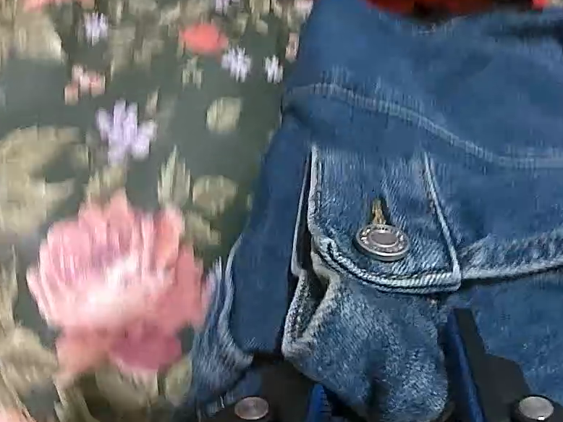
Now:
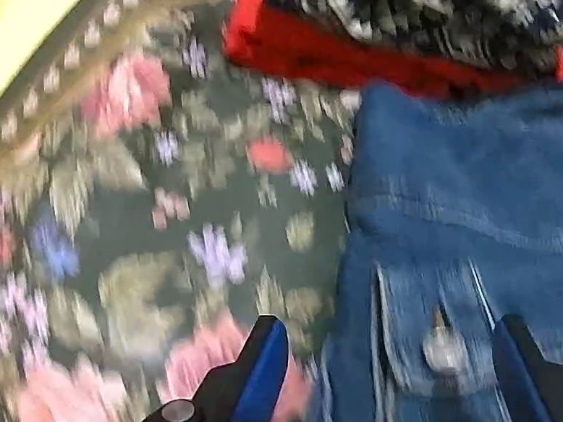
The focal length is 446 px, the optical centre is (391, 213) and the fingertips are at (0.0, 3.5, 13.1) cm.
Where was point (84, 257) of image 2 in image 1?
out of view
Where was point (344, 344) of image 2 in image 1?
[258, 239]
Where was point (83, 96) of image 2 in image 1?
out of view
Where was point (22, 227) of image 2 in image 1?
out of view
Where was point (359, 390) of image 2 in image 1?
[268, 293]
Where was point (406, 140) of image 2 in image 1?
[357, 37]
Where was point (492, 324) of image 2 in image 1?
[443, 224]
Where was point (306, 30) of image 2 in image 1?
out of view
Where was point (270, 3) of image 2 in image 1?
out of view
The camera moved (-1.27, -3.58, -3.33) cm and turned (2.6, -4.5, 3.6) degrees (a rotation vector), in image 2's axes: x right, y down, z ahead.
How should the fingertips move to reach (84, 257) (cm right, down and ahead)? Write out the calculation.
Match in image 1: out of view, so can't triangulate
Depth ≈ 15.2 cm
Right of the camera ≈ -12.7 cm
Down from the camera ≈ 1.8 cm
Offset = (right, down, depth) − fingertips = (-12.7, 1.8, 15.2) − (0.0, 3.5, 13.1) = (-12.7, -1.7, 2.1) cm
Between the fingers? no
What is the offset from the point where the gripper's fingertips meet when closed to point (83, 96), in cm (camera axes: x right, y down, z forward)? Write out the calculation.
Match in image 1: out of view, so can't triangulate
Depth ≈ 18.6 cm
Right of the camera ≈ -16.1 cm
Down from the camera ≈ -6.1 cm
Offset = (right, down, depth) − fingertips = (-16.1, -6.1, 18.6) − (0.0, 3.5, 13.1) = (-16.1, -9.6, 5.5) cm
Between the fingers? no
